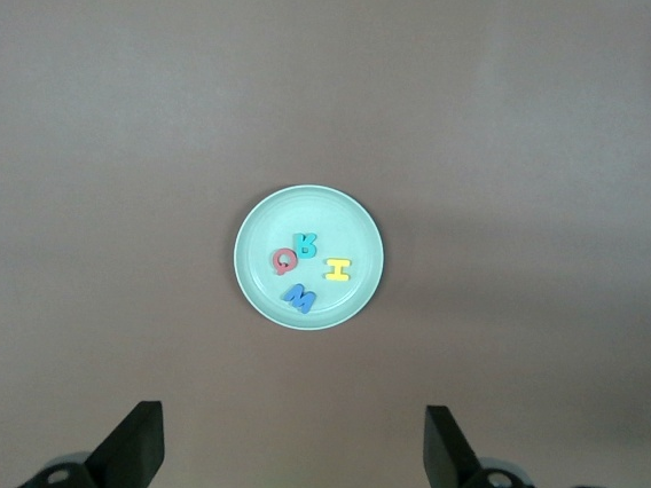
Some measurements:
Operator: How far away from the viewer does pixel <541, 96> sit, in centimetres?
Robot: 60.0 centimetres
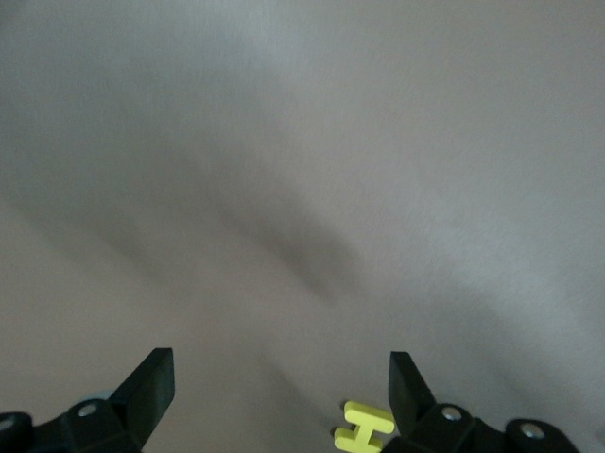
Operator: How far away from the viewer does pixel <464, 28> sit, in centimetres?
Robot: 19.2 centimetres
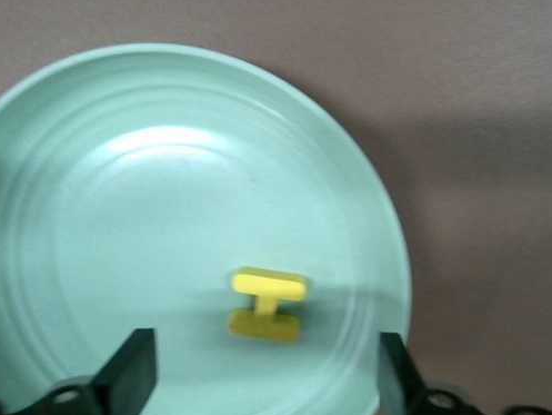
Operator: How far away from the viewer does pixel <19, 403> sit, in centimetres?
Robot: 20.6 centimetres
